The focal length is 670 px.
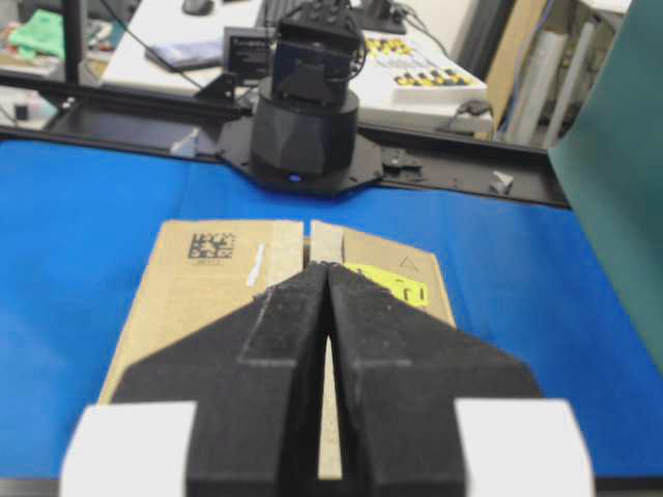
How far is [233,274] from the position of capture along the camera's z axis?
1.458 ft

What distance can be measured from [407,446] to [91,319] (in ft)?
1.707

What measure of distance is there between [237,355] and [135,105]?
921 millimetres

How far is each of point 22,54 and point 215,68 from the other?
71.15 inches

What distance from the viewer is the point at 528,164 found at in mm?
957

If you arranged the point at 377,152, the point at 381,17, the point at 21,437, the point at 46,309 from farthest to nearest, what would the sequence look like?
the point at 381,17, the point at 377,152, the point at 46,309, the point at 21,437

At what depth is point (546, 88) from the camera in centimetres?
250.6

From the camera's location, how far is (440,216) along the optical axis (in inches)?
30.98

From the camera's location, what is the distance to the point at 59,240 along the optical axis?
64.1cm

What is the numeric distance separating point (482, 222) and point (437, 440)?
73.4 centimetres

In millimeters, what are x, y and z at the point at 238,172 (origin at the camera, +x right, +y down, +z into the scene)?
(-105, -102, 807)

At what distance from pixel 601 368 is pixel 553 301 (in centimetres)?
9.4

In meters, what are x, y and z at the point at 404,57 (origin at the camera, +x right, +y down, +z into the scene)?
(0.150, -0.384, 1.294)

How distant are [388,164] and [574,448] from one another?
80.4 centimetres

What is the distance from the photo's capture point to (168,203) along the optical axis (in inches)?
28.59

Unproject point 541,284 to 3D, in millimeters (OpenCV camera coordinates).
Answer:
(223, 28, 700)

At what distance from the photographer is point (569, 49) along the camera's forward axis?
2.576m

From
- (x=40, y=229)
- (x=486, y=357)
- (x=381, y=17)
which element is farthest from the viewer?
(x=381, y=17)

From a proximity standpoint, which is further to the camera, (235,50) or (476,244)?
(235,50)

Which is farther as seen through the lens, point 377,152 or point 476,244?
point 377,152

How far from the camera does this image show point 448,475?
0.078m

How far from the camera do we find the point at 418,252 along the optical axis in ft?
1.694

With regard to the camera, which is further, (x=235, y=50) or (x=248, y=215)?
(x=235, y=50)
